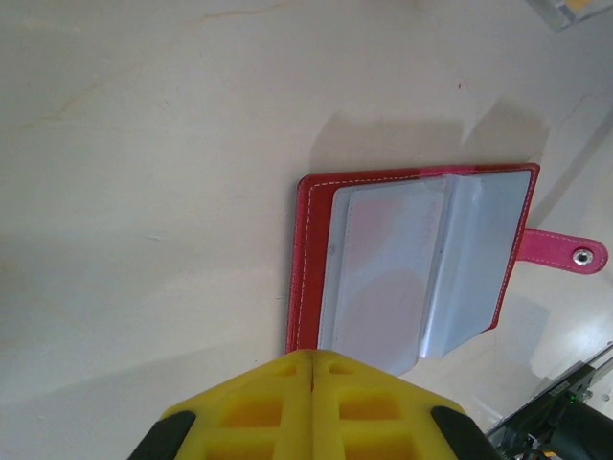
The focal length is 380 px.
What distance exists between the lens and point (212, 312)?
0.119 metres

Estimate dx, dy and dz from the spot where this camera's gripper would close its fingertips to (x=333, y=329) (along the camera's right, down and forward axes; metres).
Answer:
(0.009, 0.003, 0.050)

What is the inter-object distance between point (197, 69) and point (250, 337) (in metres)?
0.087

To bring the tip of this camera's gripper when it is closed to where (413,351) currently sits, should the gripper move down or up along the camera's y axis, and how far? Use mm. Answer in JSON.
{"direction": "down", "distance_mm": 24}

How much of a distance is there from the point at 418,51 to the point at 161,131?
96 millimetres

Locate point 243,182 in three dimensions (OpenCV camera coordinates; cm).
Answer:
(-1.9, -1.4, 11.1)

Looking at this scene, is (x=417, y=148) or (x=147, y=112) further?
(x=417, y=148)

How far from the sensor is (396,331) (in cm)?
16.7

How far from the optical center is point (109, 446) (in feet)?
0.370

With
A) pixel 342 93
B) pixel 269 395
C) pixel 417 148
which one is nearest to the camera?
pixel 269 395

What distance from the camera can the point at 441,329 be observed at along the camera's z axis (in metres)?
0.188

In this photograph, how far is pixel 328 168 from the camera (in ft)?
0.420

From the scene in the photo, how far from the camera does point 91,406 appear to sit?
0.106 m

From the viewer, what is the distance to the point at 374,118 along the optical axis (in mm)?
133

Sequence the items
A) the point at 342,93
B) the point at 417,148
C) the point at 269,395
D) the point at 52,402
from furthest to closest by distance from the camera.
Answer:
the point at 417,148, the point at 342,93, the point at 52,402, the point at 269,395

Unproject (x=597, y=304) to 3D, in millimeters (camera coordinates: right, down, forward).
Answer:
(306, 79, 393)

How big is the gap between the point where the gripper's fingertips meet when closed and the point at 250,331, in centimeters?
4.3

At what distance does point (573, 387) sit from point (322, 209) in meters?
0.455

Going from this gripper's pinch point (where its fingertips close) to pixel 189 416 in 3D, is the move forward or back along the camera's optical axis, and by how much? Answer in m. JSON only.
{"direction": "back", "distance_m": 0.031}

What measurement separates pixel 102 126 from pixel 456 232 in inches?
5.71

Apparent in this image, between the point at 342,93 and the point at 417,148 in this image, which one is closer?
the point at 342,93

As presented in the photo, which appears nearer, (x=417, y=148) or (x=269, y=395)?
(x=269, y=395)

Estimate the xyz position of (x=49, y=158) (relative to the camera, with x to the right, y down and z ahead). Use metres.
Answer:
(-0.057, -0.016, 0.082)

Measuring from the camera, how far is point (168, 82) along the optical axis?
0.091 meters

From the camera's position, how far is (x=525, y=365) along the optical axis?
12.59 inches

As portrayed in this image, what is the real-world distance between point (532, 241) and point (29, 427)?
0.248m
